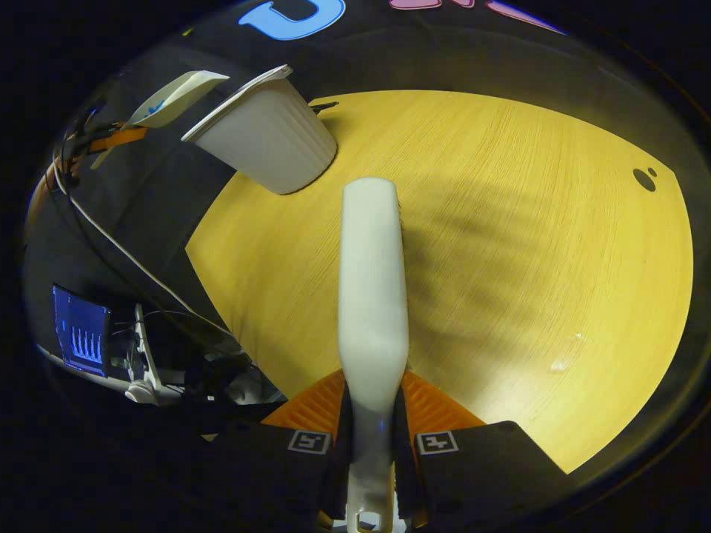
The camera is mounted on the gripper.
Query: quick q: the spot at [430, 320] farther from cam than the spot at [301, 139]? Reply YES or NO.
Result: NO
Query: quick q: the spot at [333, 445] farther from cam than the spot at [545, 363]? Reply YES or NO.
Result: NO
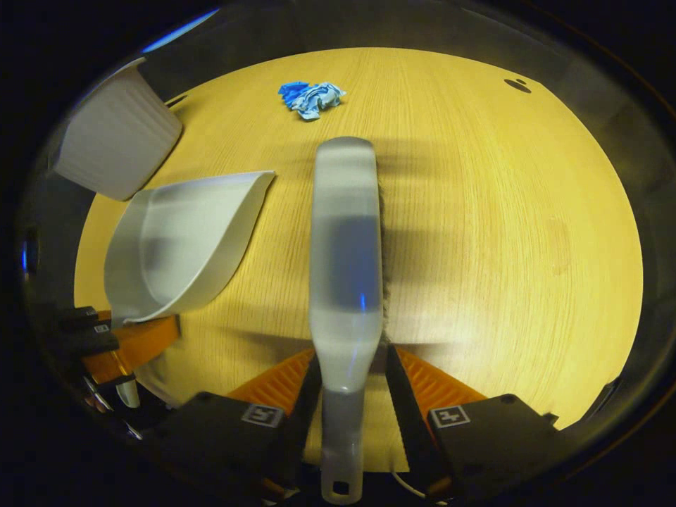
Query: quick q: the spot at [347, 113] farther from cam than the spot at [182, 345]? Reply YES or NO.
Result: YES
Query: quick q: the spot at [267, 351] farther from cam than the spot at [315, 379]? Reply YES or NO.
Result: YES
